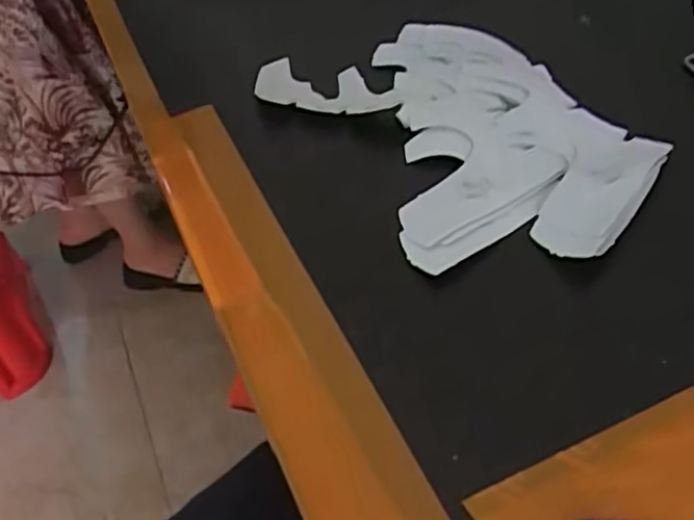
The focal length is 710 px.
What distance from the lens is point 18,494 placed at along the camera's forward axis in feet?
3.459

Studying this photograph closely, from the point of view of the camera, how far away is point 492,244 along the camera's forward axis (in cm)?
33.5

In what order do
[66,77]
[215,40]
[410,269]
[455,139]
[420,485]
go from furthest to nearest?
[66,77]
[215,40]
[455,139]
[410,269]
[420,485]

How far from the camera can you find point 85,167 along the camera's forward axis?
3.580 feet

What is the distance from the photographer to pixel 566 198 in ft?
1.122

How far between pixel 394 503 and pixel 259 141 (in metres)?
0.278

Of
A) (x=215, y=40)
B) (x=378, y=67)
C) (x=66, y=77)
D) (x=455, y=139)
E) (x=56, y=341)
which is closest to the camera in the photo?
(x=455, y=139)

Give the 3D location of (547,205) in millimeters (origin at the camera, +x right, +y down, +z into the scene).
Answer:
(99, -27, 347)

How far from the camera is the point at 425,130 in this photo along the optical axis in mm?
398

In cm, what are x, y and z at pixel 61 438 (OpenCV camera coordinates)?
(-44.6, 27.9, 110.4)

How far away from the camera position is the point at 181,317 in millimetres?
1290

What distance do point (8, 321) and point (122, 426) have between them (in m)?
0.252

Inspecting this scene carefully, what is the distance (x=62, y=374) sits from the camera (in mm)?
1174

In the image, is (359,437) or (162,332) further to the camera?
(162,332)

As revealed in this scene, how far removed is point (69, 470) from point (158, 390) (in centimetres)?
22.0

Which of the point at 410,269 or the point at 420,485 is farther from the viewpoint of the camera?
the point at 410,269

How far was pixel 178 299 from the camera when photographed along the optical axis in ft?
4.280

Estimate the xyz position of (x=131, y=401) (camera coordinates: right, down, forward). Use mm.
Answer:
(-346, 228, 1135)

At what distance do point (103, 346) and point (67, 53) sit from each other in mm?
478

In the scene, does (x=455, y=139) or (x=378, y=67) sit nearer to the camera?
(x=455, y=139)

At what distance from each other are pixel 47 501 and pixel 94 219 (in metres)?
0.554

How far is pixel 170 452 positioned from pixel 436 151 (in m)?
0.988

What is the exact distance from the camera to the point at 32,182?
108.0 cm
